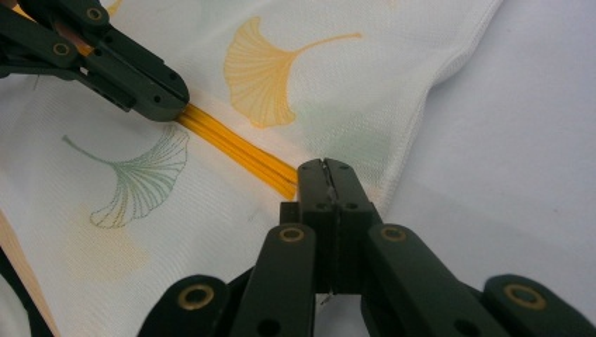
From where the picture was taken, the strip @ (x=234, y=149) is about 129 millimetres away.
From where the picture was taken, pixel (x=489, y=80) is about 110 millimetres away.
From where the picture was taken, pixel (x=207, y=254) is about 110 millimetres away.
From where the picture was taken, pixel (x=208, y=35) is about 161 millimetres away.
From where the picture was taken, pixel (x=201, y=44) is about 159 millimetres away.
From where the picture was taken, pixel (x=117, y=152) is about 147 millimetres away.
